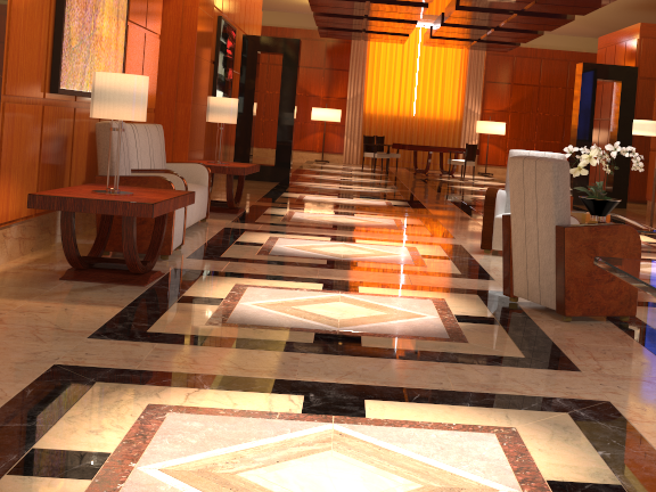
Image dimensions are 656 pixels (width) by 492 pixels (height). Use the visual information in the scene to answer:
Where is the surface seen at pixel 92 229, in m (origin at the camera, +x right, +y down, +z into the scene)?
(-2.03, -0.15, 8.90)

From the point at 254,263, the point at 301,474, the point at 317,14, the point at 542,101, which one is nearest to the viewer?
the point at 301,474

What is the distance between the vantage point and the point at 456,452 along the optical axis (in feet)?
11.2

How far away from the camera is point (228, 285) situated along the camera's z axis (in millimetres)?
6481

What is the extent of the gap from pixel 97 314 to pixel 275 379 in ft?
4.75

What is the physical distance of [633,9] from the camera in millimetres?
21886

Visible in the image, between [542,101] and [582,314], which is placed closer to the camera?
[582,314]

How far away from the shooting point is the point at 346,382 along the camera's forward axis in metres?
4.27

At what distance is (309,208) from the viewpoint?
12.6 m

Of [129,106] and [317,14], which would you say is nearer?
[129,106]

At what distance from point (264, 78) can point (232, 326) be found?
2410cm

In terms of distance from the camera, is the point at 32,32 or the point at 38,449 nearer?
the point at 38,449

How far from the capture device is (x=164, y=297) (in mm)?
5900

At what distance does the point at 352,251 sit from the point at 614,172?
9989 millimetres

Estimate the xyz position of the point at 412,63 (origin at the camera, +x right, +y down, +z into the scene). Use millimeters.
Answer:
(2422, -5228, 28501)

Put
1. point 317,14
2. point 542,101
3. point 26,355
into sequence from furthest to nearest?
point 542,101 → point 317,14 → point 26,355

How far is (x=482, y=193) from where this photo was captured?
19000mm

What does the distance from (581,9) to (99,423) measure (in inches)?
561

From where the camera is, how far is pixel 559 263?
5925mm

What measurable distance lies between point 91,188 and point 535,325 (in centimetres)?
294

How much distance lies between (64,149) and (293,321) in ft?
10.0

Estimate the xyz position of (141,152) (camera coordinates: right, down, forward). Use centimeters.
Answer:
(-160, -82, 880)

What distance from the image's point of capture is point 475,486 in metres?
3.11
